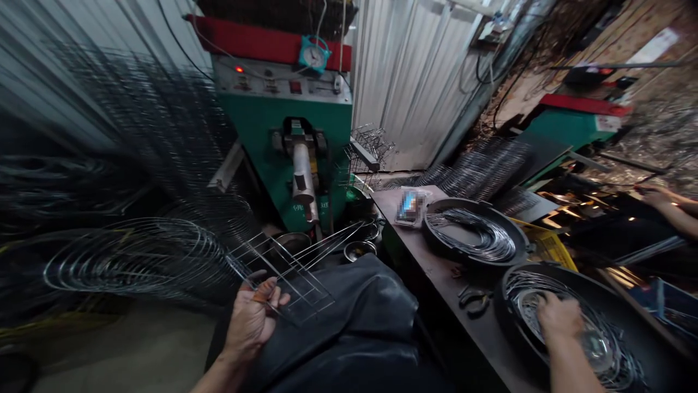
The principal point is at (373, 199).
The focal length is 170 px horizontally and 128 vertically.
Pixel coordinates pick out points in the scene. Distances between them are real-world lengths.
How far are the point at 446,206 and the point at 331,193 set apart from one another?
547mm

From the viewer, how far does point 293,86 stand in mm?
487

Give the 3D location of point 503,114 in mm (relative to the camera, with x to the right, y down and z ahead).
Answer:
(1273, -1111, 1694)

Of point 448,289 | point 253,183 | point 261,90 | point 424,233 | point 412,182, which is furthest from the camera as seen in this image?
point 412,182

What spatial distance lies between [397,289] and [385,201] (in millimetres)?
491

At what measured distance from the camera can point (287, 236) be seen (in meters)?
1.05

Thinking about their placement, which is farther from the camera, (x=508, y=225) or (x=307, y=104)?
(x=508, y=225)

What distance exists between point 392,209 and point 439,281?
398 mm

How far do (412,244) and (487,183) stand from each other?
3.196 feet

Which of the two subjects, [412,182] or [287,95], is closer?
[287,95]

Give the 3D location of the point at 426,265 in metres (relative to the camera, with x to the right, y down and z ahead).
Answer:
(0.183, 0.300, 0.592)

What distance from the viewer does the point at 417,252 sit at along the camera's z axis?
2.060 ft

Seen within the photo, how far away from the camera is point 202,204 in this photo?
31.39 inches

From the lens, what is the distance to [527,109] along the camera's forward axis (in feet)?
6.16

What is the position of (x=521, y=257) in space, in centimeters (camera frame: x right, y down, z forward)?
(49.5, 25.6, 57.6)

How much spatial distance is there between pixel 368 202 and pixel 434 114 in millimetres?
1055

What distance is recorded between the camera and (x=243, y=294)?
0.962ft

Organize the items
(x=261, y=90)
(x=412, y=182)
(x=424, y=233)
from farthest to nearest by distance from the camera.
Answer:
(x=412, y=182) > (x=424, y=233) > (x=261, y=90)

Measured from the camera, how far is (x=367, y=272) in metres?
0.51

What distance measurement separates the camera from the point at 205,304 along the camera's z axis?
749mm

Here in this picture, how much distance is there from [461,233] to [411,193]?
0.34 m

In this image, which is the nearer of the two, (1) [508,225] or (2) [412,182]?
(1) [508,225]

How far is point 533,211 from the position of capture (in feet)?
4.72
